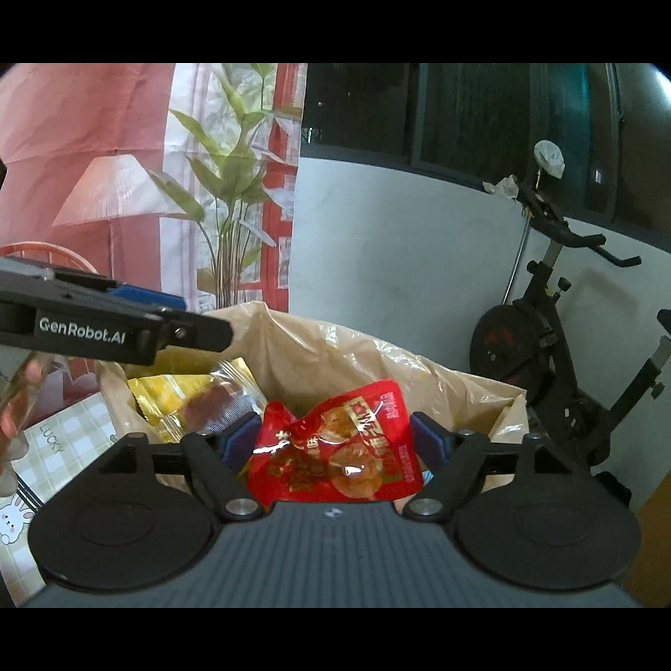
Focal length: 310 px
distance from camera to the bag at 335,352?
Looks like 0.30m.
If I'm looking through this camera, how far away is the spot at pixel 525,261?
It's about 1.31m away.
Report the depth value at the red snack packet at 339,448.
The red snack packet at 339,448 sits about 0.12m away.
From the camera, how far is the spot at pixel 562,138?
1.04m from the camera.
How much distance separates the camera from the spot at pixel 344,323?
I'd say 1.28m.
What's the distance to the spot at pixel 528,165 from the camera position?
Its depth is about 1.22m.
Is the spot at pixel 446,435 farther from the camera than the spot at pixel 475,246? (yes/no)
No
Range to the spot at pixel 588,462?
That's 0.73m.
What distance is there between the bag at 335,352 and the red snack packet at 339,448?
Around 0.18m.
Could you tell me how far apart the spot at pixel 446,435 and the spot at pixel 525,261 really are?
Approximately 1.58m.
